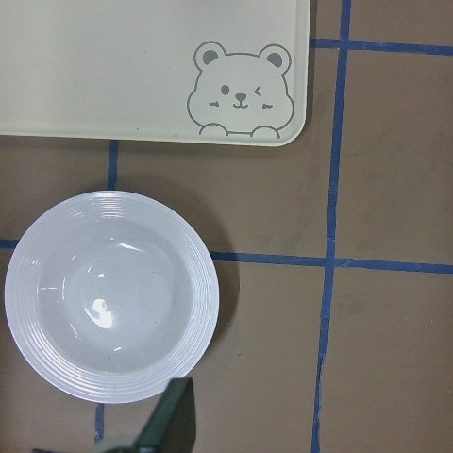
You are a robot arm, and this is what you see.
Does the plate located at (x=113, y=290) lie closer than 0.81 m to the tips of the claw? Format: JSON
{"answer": true}

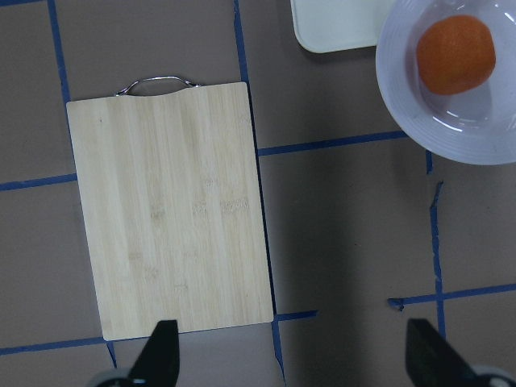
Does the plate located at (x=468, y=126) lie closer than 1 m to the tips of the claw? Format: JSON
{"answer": true}

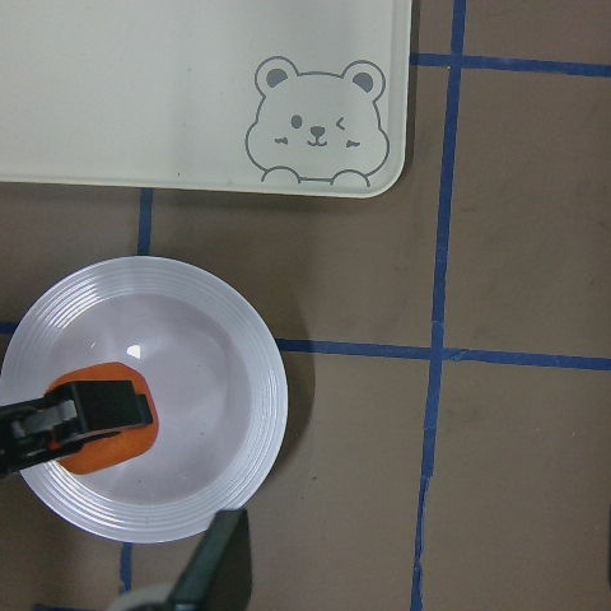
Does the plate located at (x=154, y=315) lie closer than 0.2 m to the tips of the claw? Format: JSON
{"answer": false}

